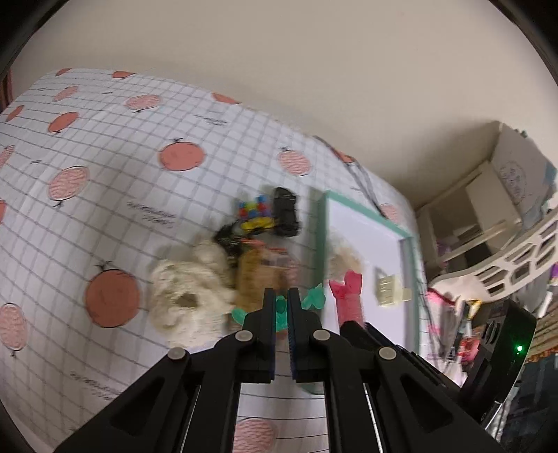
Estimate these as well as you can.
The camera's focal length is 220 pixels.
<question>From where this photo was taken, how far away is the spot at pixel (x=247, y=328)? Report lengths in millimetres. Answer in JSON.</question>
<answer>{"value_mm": 86}</answer>
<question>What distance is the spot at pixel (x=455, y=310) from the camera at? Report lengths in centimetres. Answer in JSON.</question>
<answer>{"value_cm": 42.2}</answer>
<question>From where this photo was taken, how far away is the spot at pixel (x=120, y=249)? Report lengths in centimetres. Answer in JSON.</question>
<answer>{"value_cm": 19.1}</answer>
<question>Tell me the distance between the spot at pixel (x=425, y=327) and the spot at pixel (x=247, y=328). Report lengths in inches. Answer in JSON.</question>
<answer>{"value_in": 18.0}</answer>
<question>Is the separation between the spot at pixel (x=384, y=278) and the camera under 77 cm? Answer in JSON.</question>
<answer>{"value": true}</answer>
